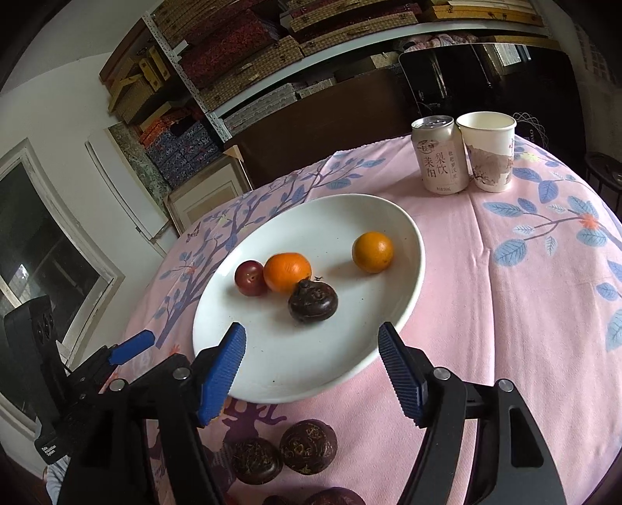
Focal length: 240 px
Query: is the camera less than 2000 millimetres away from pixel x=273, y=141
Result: Yes.
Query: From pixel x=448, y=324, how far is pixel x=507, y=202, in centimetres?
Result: Approximately 16.5 centimetres.
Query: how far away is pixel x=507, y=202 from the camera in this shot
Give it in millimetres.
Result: Approximately 192 millimetres.
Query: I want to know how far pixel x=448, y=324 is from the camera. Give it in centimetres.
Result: Approximately 15.5 centimetres.
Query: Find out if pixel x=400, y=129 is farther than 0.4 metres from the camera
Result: Yes.
